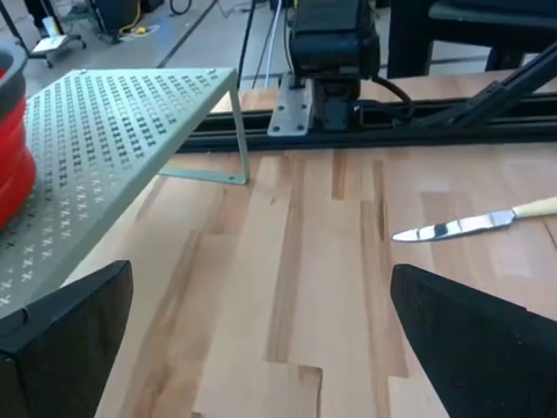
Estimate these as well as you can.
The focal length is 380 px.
Would the handle at (536, 209) sit on the right once the photo is rotated through 180 degrees?
A: no
B: yes
A
If the image centre were the origin and the x-axis pointed left, would the handle at (536, 209)'s x value be positive or negative?
A: negative
B: positive
A
